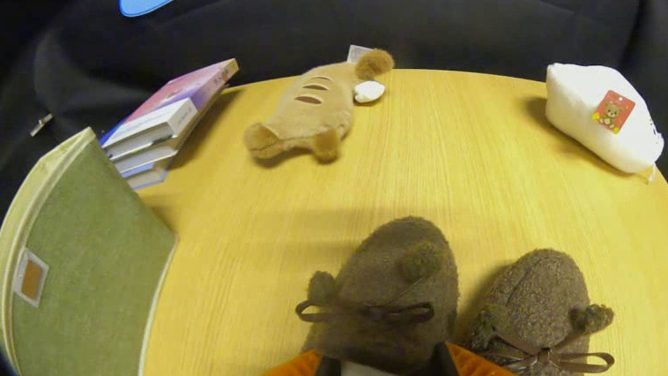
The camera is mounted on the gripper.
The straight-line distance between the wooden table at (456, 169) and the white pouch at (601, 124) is 18.8 centimetres.
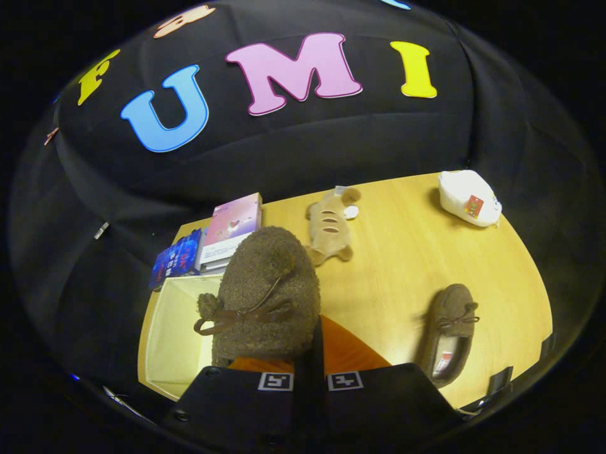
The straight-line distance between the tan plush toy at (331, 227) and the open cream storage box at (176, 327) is 44.0 centimetres.
